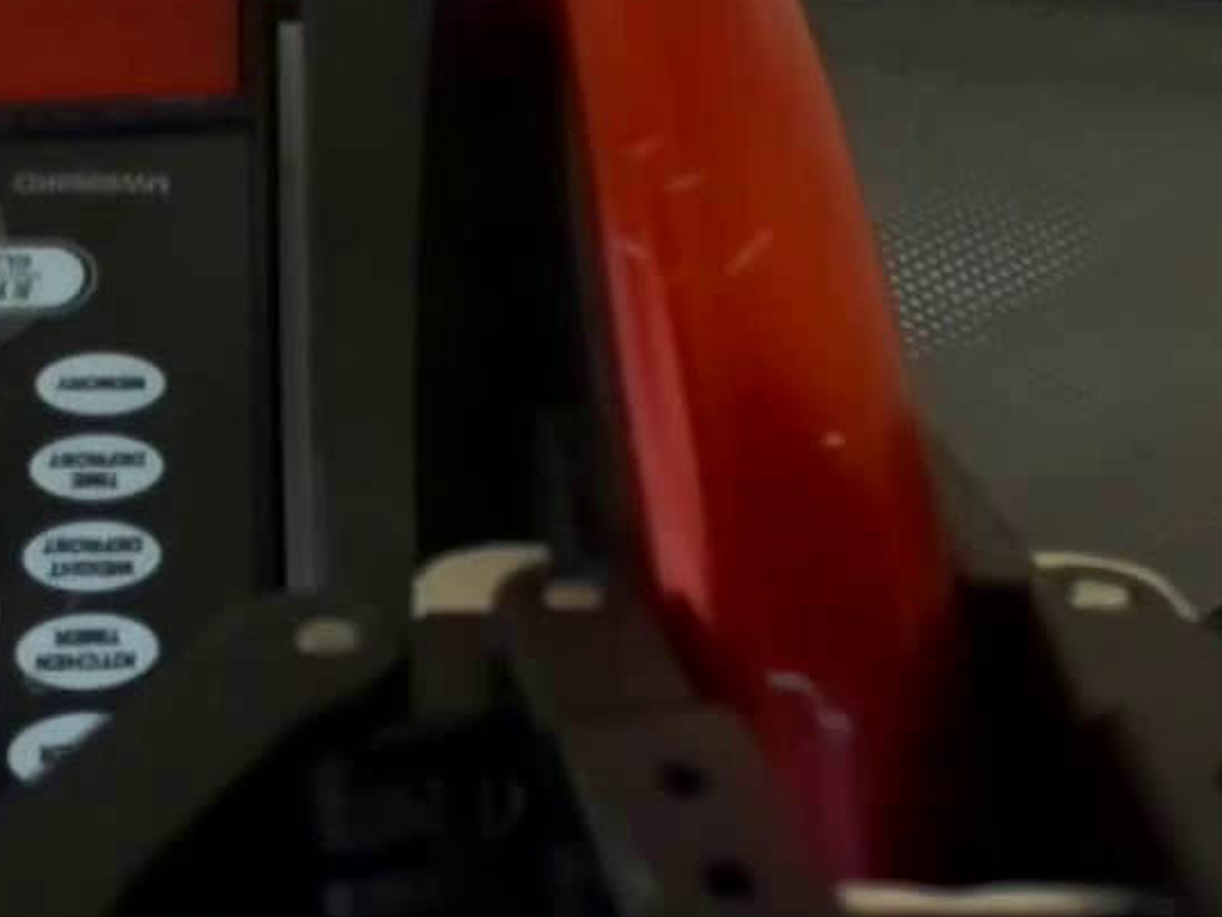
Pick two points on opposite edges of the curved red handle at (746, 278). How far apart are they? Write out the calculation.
Actual size ≈ 2.6 cm
Opposite edges: (606, 310), (875, 249)
Size in the image = √((875 - 606)² + (310 - 249)²) = 276 px
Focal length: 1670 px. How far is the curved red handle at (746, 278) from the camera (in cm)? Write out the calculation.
Depth = focal length · actual size / size in the image = 1670 · 2.6 / 276 = 15.7 cm
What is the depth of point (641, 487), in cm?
14.0
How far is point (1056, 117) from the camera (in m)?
0.263
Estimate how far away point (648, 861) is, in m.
0.091
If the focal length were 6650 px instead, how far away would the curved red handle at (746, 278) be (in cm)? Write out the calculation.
Depth = focal length · actual size / size in the image = 6650 · 2.6 / 276 = 62.6 cm
